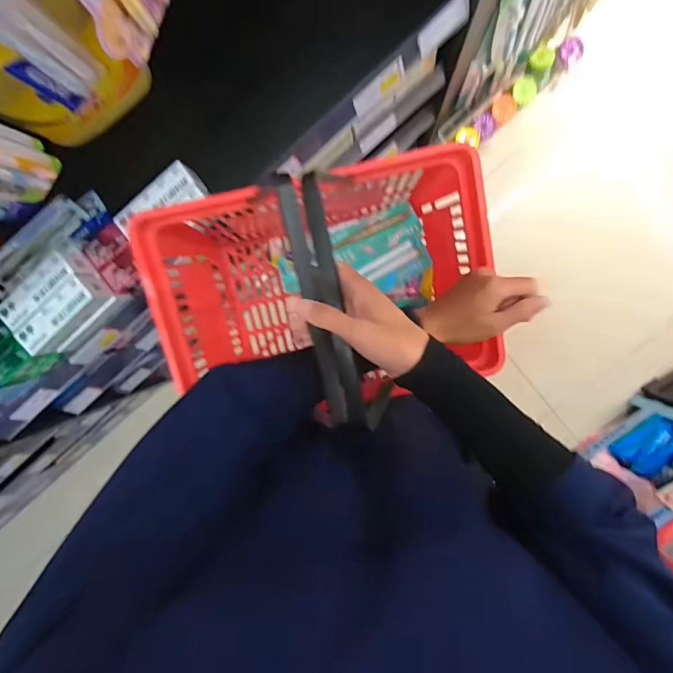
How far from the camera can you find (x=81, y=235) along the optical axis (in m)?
0.712

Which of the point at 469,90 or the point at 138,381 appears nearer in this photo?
the point at 469,90

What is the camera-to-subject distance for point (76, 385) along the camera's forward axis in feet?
3.053

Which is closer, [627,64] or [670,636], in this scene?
[670,636]

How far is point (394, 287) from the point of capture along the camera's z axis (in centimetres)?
65.6

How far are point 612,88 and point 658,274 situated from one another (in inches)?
30.82

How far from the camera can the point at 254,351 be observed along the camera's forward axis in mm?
729

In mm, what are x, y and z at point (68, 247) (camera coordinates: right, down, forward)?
(-437, -144, 677)

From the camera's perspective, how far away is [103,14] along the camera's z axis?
39.3 centimetres

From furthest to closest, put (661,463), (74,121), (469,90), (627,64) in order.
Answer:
(627,64), (661,463), (469,90), (74,121)

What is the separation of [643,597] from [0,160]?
0.665m

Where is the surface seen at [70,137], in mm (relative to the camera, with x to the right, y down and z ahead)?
(-416, -311, 655)

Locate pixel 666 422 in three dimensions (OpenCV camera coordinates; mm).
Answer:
(989, 258, 1199)

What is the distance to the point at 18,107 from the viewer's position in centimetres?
55.7

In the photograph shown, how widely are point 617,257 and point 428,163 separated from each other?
1522mm

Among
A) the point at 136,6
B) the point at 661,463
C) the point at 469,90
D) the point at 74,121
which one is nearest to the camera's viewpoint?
the point at 136,6

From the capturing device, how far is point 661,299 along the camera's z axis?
4.939 ft

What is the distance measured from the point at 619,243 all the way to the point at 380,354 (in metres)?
1.780

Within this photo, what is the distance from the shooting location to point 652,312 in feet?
4.892

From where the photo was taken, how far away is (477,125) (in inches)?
44.38

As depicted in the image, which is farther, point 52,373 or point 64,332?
point 52,373

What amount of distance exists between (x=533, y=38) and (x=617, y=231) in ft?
3.596

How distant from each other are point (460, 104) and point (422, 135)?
122 millimetres
